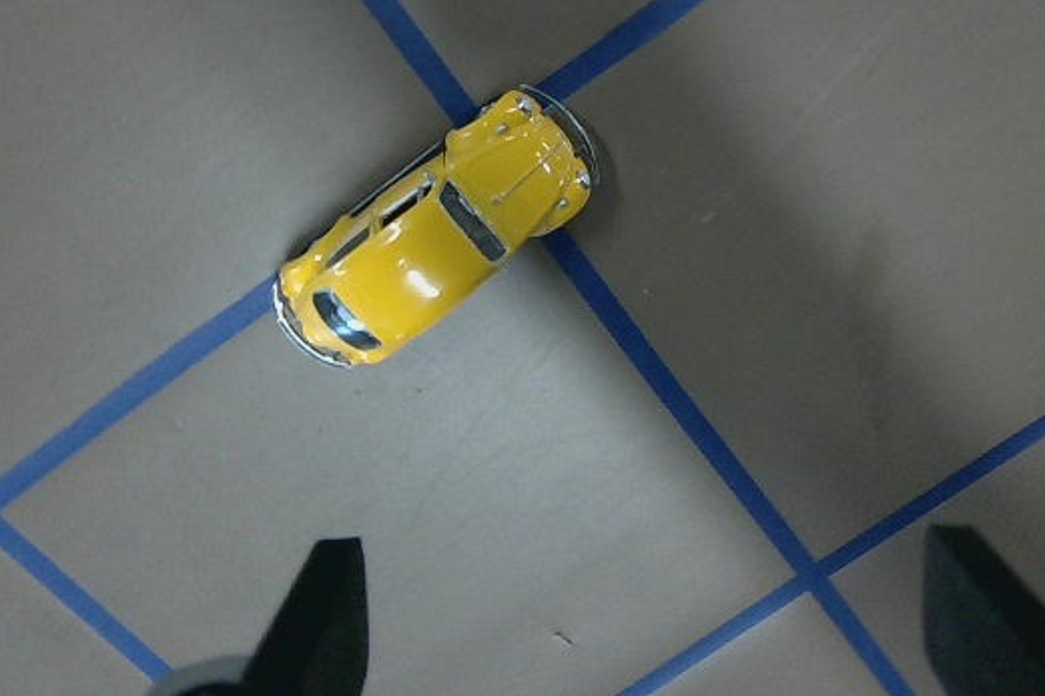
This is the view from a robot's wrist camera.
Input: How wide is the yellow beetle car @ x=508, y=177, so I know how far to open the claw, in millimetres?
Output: approximately 47 millimetres
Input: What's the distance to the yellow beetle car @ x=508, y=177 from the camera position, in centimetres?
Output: approximately 30.0 centimetres
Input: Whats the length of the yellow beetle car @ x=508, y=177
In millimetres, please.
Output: approximately 124 millimetres
